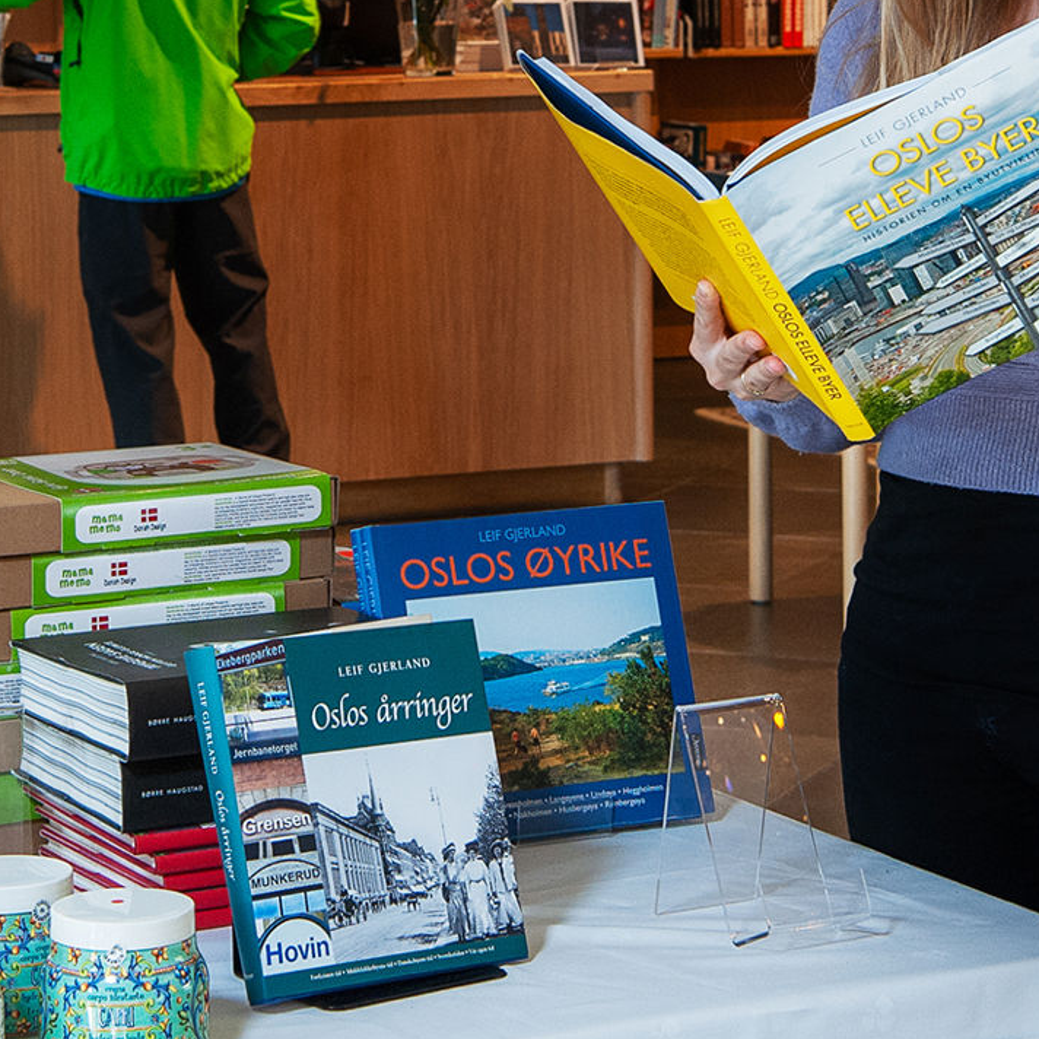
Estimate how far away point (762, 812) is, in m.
1.869
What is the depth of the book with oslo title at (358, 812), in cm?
166.0
